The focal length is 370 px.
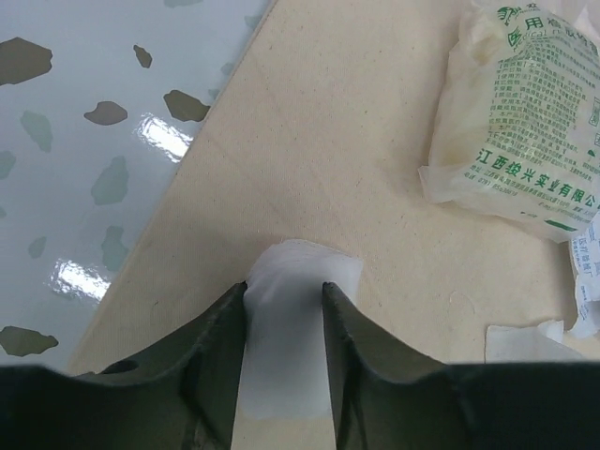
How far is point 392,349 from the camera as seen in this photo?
0.082 m

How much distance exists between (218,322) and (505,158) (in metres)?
0.112

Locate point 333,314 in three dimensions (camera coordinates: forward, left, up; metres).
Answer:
(0.109, -0.008, -0.026)

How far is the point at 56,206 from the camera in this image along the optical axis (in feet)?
0.435

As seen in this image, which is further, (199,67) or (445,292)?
(445,292)

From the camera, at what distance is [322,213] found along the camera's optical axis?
0.157 m

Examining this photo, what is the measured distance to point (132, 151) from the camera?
0.451ft

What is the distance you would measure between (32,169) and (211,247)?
69 mm

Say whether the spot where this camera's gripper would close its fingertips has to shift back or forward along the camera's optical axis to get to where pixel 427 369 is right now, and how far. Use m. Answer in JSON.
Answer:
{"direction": "back", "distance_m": 0.083}

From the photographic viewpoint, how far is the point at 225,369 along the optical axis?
10.0cm

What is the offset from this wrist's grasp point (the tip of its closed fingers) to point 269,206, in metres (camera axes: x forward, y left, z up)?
(0.003, 0.007, 0.033)

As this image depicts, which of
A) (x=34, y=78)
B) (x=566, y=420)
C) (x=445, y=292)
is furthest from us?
(x=445, y=292)

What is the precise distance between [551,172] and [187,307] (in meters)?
0.151

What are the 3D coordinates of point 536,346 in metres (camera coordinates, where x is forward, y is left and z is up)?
(0.187, -0.120, -0.061)

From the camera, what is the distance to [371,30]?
15.5cm

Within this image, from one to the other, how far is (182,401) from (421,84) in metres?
0.155

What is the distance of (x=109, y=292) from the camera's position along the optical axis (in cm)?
14.0

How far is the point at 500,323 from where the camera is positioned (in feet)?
0.605

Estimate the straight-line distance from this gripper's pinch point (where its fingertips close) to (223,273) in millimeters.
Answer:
26

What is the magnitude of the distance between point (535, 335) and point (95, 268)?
0.685 ft

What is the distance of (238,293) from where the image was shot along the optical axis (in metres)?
0.130

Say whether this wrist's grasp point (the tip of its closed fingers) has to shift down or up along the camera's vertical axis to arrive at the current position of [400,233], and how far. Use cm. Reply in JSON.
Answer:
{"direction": "up", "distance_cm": 2.2}

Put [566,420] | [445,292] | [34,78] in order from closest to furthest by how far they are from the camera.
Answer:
[566,420], [34,78], [445,292]

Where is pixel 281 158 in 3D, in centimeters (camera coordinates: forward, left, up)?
(15.1, 1.0, 2.9)

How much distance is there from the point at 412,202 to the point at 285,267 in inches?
2.69

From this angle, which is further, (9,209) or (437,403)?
(9,209)

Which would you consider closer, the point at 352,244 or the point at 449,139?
the point at 449,139
